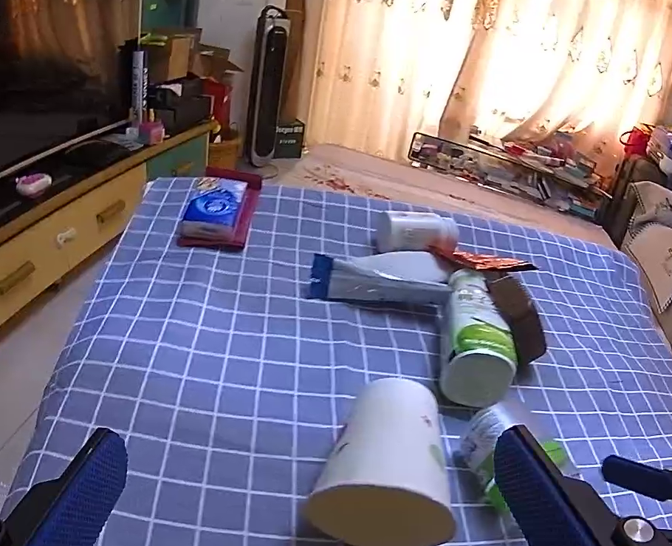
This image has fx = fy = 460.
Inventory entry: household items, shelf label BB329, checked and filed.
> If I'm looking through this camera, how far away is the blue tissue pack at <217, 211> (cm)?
44.9 centimeters
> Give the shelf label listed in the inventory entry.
BB329
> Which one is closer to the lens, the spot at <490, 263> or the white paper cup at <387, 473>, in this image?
The white paper cup
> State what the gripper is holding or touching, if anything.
The gripper doesn't appear to be holding anything.
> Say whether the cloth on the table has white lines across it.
Yes, the cloth has a grid of white lines.
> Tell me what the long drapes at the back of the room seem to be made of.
They seem to be made of a thin, light-coloured fabric.
